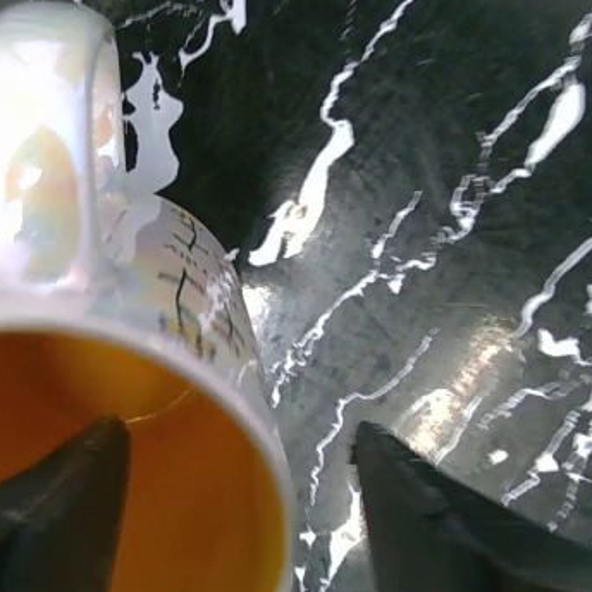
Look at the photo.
**how far left or right do the fingers have to go to be in line with the iridescent mug**
0.9 inches to the left

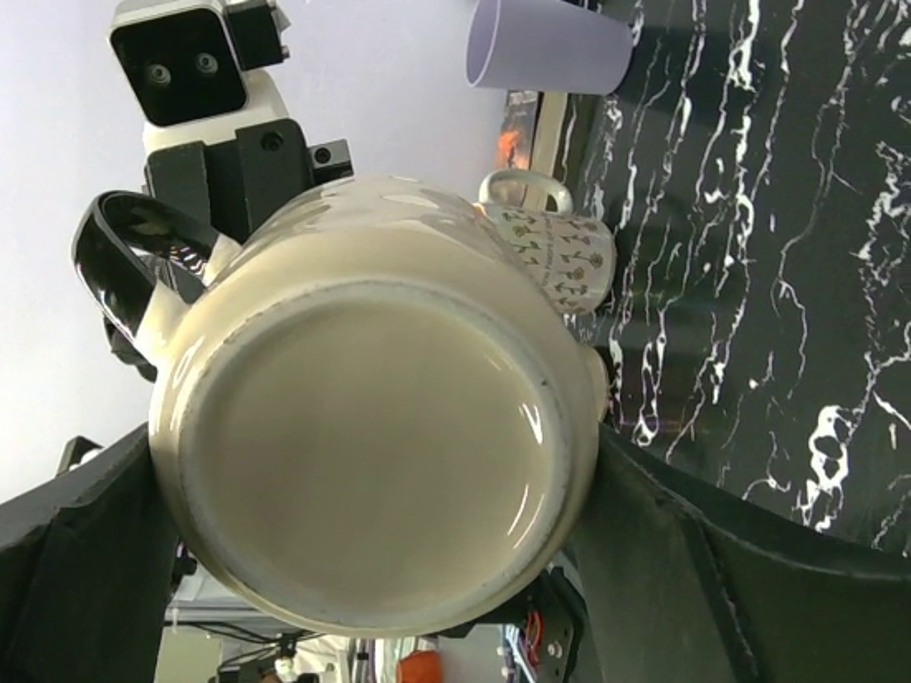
**how far left or right do the fingers have to go to be in line with the cream mug seen at x=567, y=252**
5.9 inches to the right

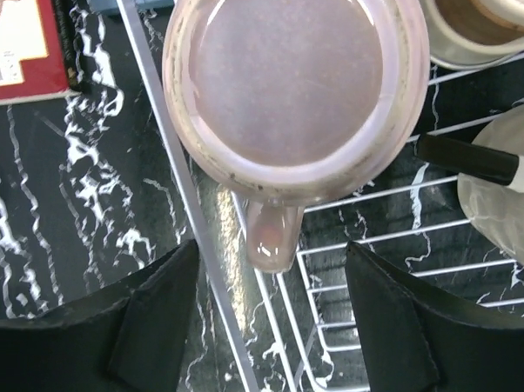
**how far left or right do the fingers have to go to be in line with the rack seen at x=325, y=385**
1.8 inches to the right

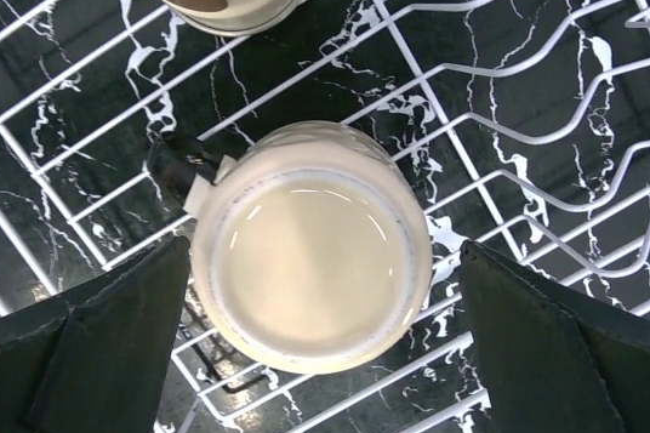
**how far left or right do the fingers have to go to be in line with the cream mug seen at x=312, y=248**
0.1 inches to the left

